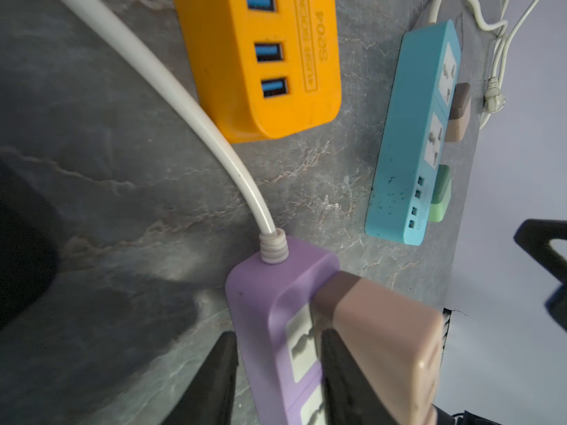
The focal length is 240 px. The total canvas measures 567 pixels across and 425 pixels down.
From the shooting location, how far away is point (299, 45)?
0.081m

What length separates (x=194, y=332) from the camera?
10.4 centimetres

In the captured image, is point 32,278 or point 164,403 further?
point 164,403

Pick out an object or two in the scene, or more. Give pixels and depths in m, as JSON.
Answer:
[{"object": "purple strip", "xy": [262, 294], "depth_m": 0.096}, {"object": "pink plug", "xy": [390, 338], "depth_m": 0.085}]

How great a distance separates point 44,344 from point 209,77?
9.3 cm

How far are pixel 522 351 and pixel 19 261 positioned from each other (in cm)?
73.5

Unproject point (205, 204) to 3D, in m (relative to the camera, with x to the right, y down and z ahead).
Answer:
(-0.033, -0.003, 0.099)

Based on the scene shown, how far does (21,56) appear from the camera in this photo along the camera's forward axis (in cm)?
5.7

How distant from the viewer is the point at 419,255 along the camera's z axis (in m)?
0.319

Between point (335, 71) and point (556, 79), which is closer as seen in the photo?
point (335, 71)

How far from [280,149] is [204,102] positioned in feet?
0.148

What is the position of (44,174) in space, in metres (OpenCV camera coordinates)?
(-0.067, -0.010, 0.064)

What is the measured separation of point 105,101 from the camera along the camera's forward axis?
2.78 inches

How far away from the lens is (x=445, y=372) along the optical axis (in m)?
0.584

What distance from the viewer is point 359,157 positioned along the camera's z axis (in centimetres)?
17.8

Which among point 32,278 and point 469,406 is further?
point 469,406

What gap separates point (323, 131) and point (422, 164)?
0.090m

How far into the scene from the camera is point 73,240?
0.070m
